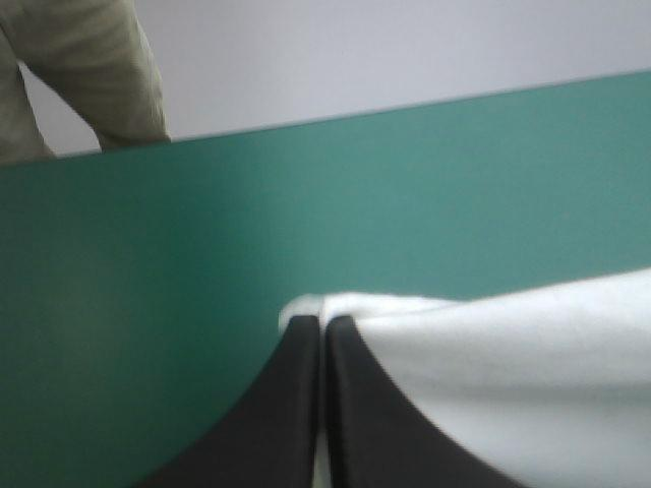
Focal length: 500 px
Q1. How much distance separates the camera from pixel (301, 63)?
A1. 5.8 ft

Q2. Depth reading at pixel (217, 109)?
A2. 5.4 ft

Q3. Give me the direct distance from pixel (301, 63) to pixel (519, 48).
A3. 2.5 ft

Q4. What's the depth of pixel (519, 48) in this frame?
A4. 5.8 ft

